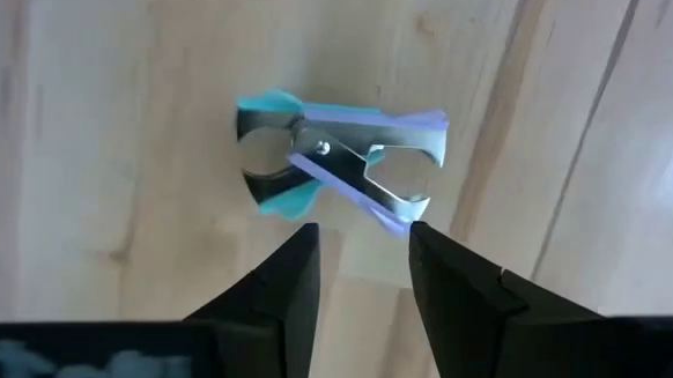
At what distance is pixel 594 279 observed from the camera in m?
0.174

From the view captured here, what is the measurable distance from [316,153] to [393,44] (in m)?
0.054

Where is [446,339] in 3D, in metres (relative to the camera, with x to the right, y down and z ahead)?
(0.024, 0.032, 0.081)

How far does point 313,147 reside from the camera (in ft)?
0.437

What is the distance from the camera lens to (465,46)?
14.6 centimetres

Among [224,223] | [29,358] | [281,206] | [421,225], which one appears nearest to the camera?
[29,358]

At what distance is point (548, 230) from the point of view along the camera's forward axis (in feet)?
0.549

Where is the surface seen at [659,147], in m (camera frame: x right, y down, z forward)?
(0.139, -0.018, 0.160)

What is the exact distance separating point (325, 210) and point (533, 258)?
97mm

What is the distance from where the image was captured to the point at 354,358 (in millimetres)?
182

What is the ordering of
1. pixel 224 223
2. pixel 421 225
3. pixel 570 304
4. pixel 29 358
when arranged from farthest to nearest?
pixel 224 223, pixel 421 225, pixel 570 304, pixel 29 358

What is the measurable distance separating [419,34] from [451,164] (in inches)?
2.13

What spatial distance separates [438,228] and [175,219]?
4.47 inches

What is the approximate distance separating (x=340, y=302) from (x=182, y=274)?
0.071 metres

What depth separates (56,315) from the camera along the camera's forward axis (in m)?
0.173

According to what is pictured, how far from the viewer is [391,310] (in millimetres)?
174

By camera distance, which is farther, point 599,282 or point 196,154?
point 599,282

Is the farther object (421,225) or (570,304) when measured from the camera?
(421,225)

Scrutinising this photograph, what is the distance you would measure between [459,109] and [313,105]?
60mm

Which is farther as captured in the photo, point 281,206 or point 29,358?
point 281,206

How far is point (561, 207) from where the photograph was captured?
16.5 centimetres

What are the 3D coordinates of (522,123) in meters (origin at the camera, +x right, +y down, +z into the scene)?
(0.077, -0.027, 0.155)

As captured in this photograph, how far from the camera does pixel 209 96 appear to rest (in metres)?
0.148
